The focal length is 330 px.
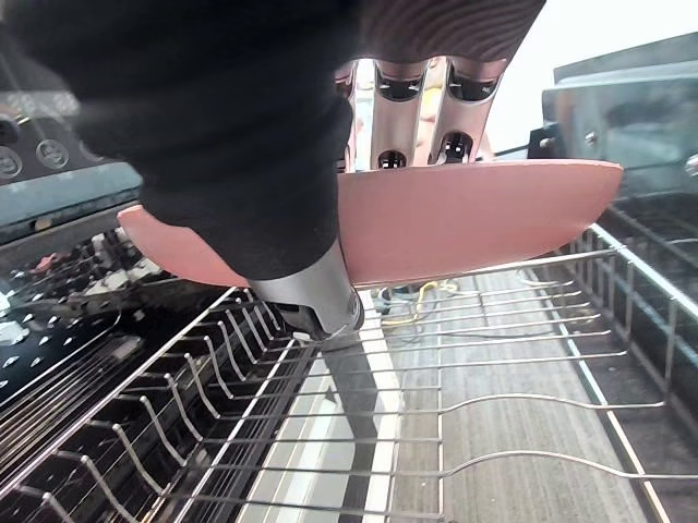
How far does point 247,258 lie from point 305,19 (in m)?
0.045

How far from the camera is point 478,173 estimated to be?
0.272 feet

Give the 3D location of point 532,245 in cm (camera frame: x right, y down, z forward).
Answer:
(5.5, -0.8, 9.6)

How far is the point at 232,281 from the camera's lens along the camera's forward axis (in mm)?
107

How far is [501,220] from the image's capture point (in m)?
0.090

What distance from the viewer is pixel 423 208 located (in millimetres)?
87

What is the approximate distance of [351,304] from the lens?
4.01 inches

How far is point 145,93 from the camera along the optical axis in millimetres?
41

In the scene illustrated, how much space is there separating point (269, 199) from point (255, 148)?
0.033ft

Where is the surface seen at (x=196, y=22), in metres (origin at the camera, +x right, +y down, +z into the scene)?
(-0.015, -0.027, 0.035)

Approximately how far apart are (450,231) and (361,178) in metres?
0.030

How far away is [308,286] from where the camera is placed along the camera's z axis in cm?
8.3

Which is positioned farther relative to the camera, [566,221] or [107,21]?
[566,221]

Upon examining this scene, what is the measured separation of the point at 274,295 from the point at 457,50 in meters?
0.065

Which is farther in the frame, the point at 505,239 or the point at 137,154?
the point at 505,239

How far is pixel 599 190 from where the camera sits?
0.087m

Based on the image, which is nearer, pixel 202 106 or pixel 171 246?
pixel 202 106

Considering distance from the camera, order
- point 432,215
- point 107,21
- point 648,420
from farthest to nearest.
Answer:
point 648,420, point 432,215, point 107,21

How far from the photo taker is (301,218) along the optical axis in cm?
6.3

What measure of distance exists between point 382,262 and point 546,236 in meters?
0.047

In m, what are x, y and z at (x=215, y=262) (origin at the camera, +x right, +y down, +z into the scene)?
(-0.038, -0.004, 0.100)

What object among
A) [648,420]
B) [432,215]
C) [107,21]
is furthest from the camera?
[648,420]
